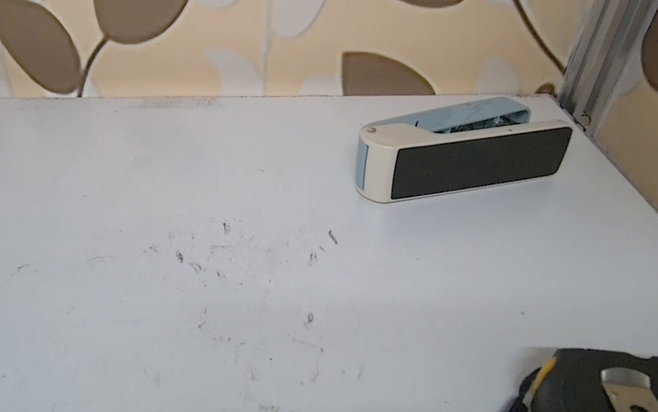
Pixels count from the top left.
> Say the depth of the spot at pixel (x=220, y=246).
Approx. 11.5 inches
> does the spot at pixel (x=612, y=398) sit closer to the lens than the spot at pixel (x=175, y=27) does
Yes
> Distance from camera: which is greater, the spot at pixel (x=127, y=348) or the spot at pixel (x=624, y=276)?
The spot at pixel (x=624, y=276)
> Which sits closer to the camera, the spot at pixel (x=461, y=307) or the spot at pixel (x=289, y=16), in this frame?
The spot at pixel (x=461, y=307)
